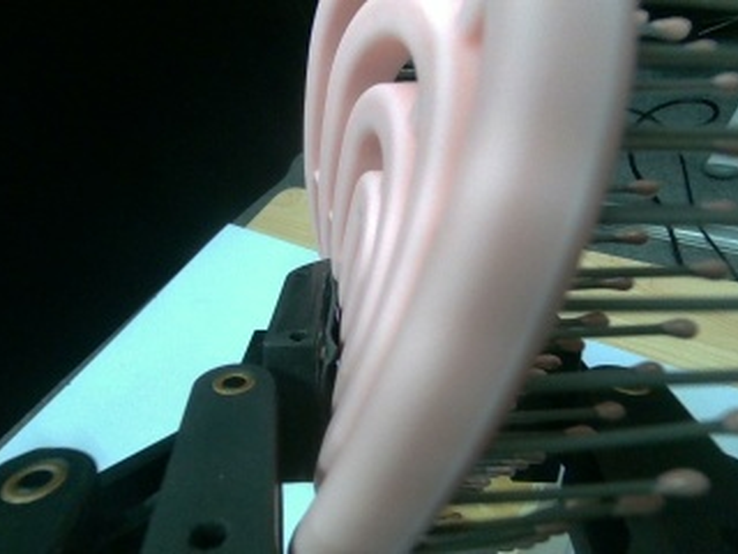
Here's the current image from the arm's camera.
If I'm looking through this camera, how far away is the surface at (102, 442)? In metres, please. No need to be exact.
The camera is 0.44m from the surface at (102, 442).
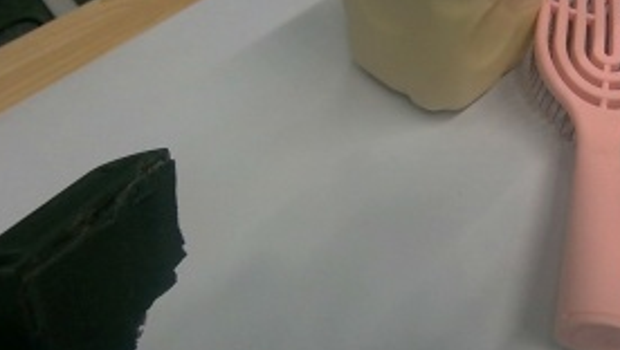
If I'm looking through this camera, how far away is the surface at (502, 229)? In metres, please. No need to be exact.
The camera is 0.21m from the surface at (502, 229).
